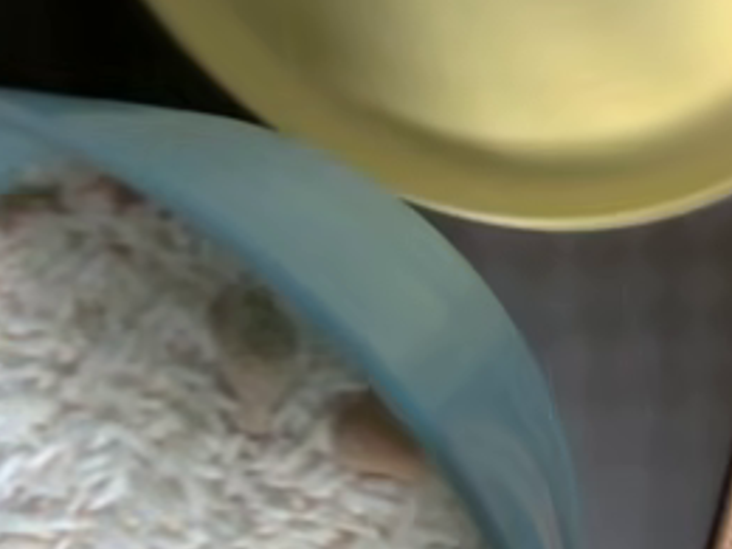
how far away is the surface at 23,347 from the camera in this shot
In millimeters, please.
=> Somewhere near 125 millimeters.
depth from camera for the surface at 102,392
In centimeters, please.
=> The surface at 102,392 sits about 12.5 centimeters away.
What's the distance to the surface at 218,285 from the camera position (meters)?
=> Maybe 0.122 meters.
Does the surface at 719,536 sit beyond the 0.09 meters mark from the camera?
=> yes
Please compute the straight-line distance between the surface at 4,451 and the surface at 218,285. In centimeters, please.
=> Looks like 3.5 centimeters.
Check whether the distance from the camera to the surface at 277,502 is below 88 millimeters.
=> no
